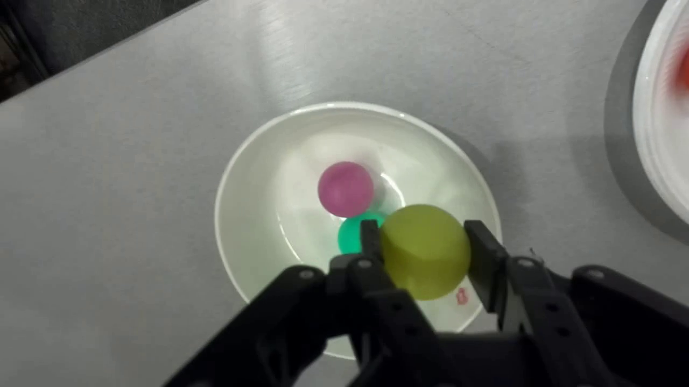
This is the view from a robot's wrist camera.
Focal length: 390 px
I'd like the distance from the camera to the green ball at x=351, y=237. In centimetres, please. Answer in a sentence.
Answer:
From the look of it, the green ball at x=351, y=237 is 28.1 centimeters from the camera.
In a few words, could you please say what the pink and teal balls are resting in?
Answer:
In a white bowl
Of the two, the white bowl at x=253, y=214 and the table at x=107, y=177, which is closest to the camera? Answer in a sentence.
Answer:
Depth-wise, of the white bowl at x=253, y=214 and the table at x=107, y=177, the nearer is the white bowl.
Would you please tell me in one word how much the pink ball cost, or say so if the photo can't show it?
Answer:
Unknown
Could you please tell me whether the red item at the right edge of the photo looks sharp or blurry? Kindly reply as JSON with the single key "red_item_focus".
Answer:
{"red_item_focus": "blurry"}
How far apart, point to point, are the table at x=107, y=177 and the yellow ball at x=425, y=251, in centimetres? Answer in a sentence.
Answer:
The yellow ball at x=425, y=251 lies at a distance from the table at x=107, y=177 of about 32.2 centimeters.
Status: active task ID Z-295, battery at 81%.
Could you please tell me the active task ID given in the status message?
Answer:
The active task ID is Z-295.
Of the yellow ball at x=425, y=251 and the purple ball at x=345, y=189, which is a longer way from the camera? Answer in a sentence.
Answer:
When the yellow ball at x=425, y=251 and the purple ball at x=345, y=189 are compared by camera distance, the farther is the purple ball.
